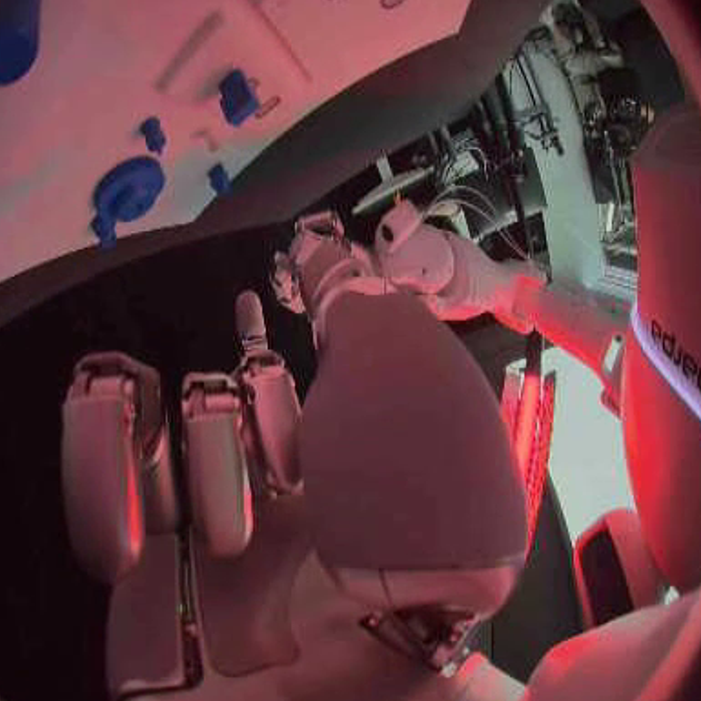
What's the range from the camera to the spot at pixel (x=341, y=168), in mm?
505 millimeters

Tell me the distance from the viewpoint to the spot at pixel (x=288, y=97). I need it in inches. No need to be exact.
7 inches

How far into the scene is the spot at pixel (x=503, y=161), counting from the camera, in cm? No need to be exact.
49 centimeters

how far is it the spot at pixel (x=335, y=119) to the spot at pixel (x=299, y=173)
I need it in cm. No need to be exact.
15 centimeters

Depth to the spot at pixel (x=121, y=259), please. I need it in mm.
228 millimeters

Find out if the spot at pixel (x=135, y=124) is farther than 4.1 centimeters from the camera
Yes

